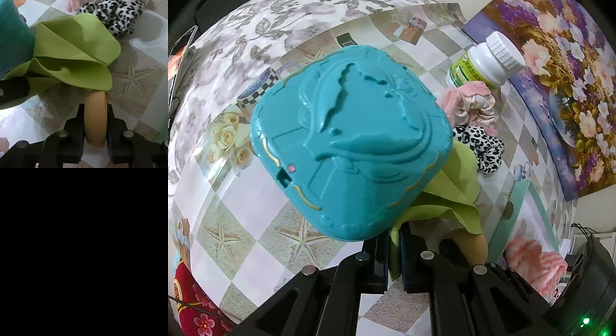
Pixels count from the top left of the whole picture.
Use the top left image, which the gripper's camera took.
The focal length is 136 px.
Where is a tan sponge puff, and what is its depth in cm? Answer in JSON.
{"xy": [95, 121], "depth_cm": 8.5}
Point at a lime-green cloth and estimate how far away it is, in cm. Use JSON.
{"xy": [78, 48], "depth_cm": 11.6}
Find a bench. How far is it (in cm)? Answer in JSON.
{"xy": [144, 53], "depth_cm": 14.3}
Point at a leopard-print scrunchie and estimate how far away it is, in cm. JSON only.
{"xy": [113, 11], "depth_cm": 12.8}
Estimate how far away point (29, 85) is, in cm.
10.9
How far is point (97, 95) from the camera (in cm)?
9.9
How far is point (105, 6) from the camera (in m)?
0.129
